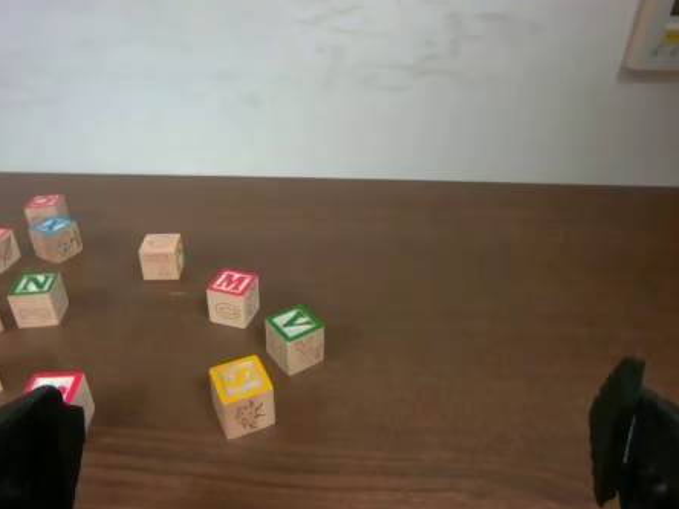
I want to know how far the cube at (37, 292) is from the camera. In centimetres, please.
The depth is 36.7 cm.
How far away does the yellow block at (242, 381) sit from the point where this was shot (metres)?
That's 0.293 m.
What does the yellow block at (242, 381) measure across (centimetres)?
Maybe 3.1 cm.
